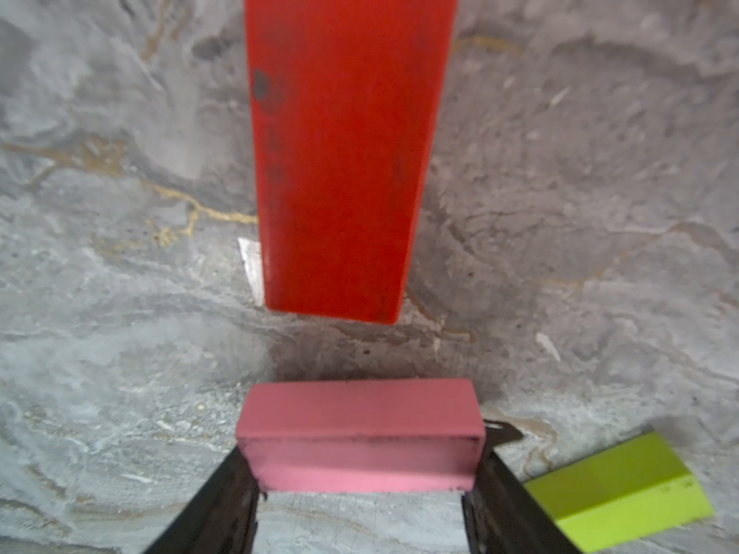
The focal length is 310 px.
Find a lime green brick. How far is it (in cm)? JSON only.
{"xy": [622, 495], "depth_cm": 10.1}
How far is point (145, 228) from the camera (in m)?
0.072
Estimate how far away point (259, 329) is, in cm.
8.6
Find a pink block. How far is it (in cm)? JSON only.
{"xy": [395, 435], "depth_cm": 7.2}
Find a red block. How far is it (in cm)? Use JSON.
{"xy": [345, 60], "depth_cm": 4.5}
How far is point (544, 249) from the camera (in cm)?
7.4
